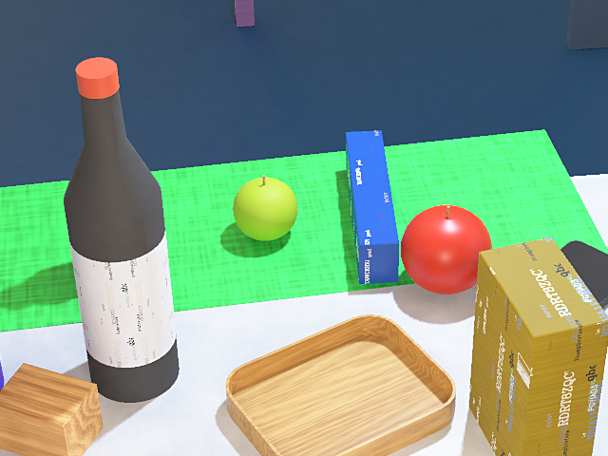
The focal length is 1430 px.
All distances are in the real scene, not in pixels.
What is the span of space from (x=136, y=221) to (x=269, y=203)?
0.849ft

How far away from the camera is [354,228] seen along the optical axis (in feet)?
4.384

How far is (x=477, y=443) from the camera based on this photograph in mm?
1146

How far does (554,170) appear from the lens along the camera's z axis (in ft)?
4.730

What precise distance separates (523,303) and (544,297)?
17 mm

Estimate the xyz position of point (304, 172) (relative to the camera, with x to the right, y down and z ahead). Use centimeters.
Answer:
(0.0, -5.6, 144.9)

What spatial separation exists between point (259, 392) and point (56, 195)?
0.358 m

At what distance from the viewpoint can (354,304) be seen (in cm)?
128.5

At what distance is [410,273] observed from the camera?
127.0 centimetres

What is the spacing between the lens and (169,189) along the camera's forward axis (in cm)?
143.0

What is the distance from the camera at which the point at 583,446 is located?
3.566 feet

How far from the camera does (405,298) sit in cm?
128.9

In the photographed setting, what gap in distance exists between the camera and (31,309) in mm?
1288

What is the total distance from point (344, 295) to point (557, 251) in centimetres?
27.0

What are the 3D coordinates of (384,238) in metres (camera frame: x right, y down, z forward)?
(0.072, 0.010, 1.284)

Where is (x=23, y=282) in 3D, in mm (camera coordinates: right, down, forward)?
(-259, 50, 1318)

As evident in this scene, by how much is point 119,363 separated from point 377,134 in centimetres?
39.5

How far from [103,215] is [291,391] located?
0.769 ft
